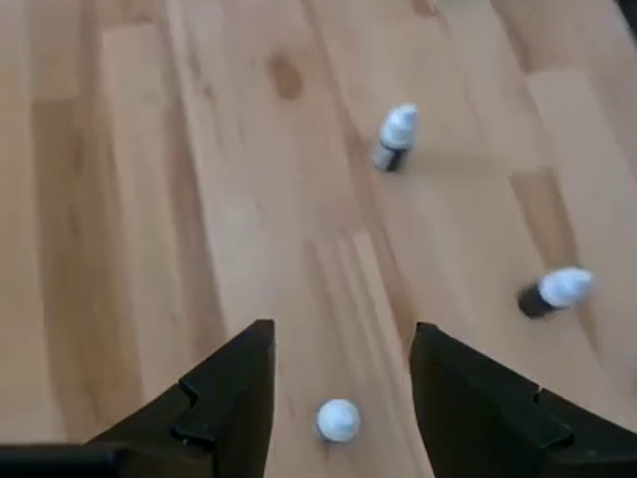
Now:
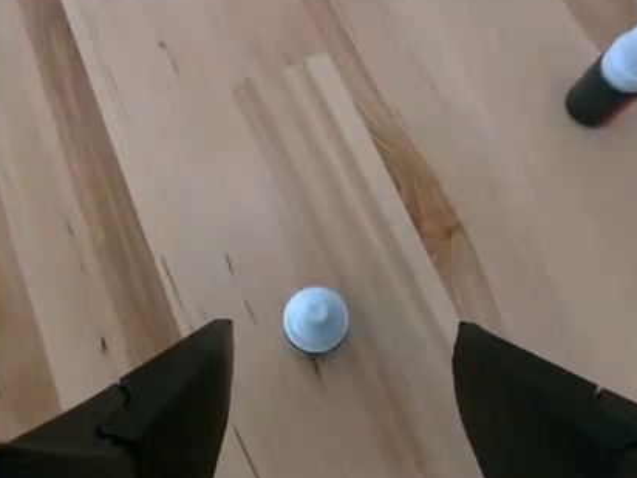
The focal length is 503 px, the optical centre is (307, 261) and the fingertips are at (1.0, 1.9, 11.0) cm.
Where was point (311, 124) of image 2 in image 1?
[349, 280]
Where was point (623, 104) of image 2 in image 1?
[554, 311]
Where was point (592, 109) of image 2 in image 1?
[533, 310]
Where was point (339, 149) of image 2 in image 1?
[365, 301]
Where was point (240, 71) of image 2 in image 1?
[307, 234]
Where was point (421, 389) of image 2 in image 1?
out of view
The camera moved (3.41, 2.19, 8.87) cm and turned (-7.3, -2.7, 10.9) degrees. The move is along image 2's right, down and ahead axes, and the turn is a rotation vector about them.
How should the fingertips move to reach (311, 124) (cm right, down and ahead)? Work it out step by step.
Match in image 1: (349, 280)
Lens distortion: small
Without the rotation = (349, 280) rotated by (7.3, 2.7, -10.9) degrees = (370, 205)
Shift in y = 205 - 124 = 81 px
Pixels from centre = 205 - 261 = -56 px
Depth = (focal length * move down - pixels from centre * move ahead) / shift = (503 * 2.19 - (-56) * 8.87) / 81 = (1101.57 - (-496.72)) / 81 = 1598.29 / 81 = 19.7 cm
Right of the camera = (x - centre x) * depth / focal length = (311 - 307) * 19.7 / 503 = 0.2 cm
Down from the camera = (y - centre y) * depth / focal length = (124 - 261) * 19.7 / 503 = -5.4 cm
Offset = (right, down, depth) - fingertips = (0.2, -5.4, 19.7) - (1.0, 1.9, 11.0) = (-0.8, -7.3, 8.7) cm
Would closing now pinch that exact spot? no
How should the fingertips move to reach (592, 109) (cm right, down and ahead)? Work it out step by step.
Match in image 1: (533, 310)
Lens distortion: small
Without the rotation = (533, 310) rotated by (7.3, 2.7, -10.9) degrees = (562, 200)
Shift in y = 200 - 109 = 91 px
Pixels from centre = 200 - 261 = -61 px
Depth = (focal length * move down - pixels from centre * move ahead) / shift = (503 * 2.19 - (-61) * 8.87) / 91 = (1101.57 - (-541.07)) / 91 = 1642.64 / 91 = 18.1 cm
Right of the camera: about 10.5 cm
Down from the camera: about -5.5 cm
Offset = (right, down, depth) - fingertips = (10.5, -5.5, 18.1) - (1.0, 1.9, 11.0) = (9.5, -7.4, 7.1) cm
Would closing now pinch that exact spot? no
